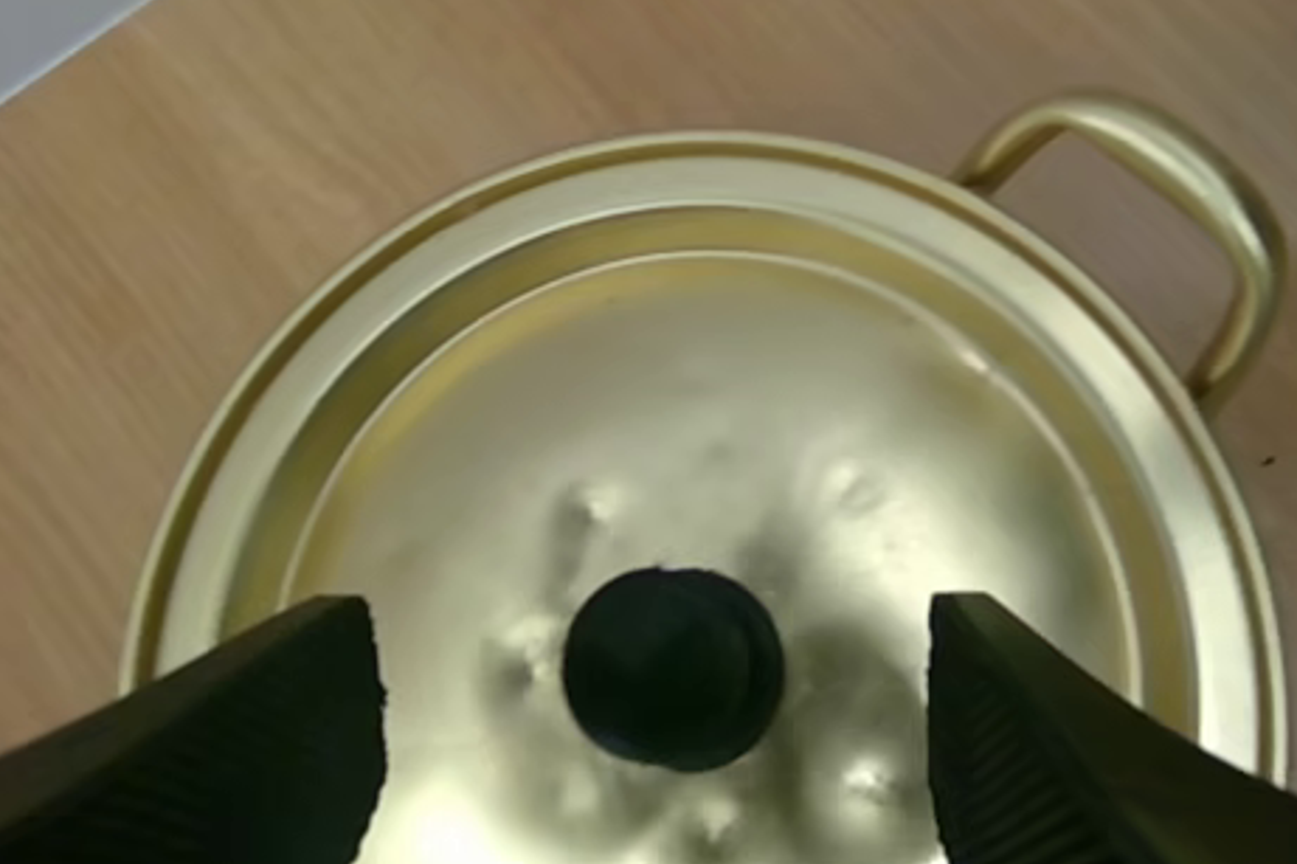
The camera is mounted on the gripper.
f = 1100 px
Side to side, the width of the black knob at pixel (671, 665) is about three centimetres.
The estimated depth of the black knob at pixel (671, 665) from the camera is fourteen centimetres.
